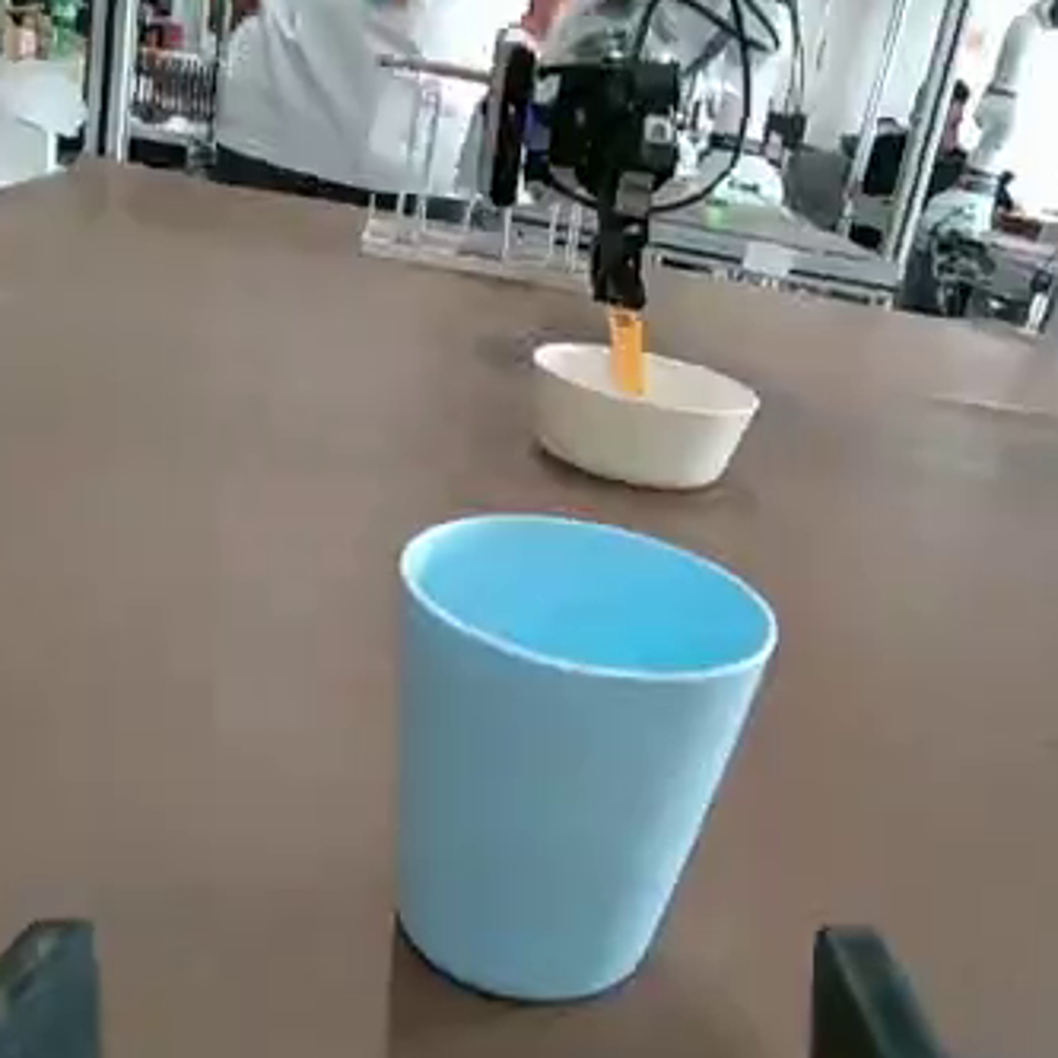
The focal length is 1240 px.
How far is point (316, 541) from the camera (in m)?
0.475
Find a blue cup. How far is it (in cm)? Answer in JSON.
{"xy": [560, 834], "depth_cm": 23.6}
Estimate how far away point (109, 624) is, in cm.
38.0
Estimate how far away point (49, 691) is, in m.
0.338
